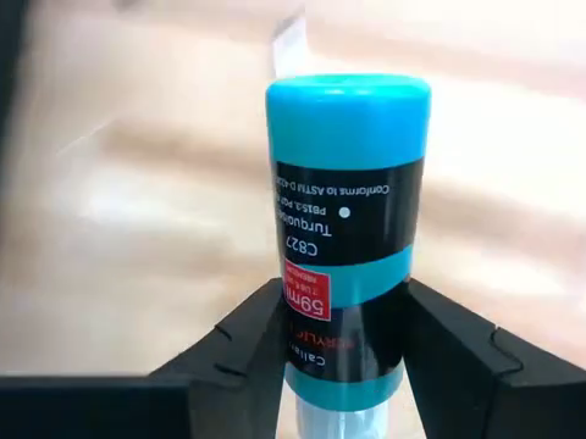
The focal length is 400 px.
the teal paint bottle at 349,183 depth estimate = 7.8 cm
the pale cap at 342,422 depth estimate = 9.7 cm
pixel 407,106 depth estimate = 7.5 cm
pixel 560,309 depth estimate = 18.2 cm
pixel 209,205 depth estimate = 20.0 cm
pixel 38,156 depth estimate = 20.9 cm
